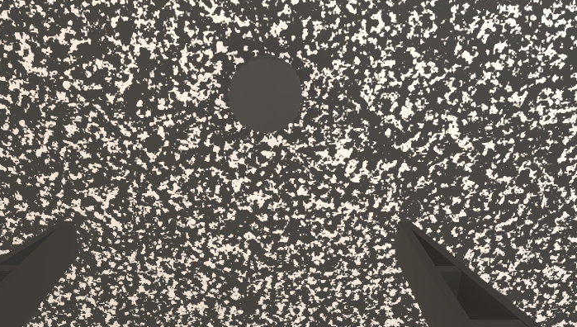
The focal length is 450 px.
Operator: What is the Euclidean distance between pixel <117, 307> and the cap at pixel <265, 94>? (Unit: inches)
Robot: 9.5
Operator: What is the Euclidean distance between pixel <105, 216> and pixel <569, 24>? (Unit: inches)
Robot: 15.1
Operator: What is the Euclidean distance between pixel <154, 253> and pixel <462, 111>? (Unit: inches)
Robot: 10.9
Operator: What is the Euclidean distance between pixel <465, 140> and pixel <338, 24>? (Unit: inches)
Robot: 5.3
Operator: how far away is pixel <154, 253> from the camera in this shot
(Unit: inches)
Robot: 15.2
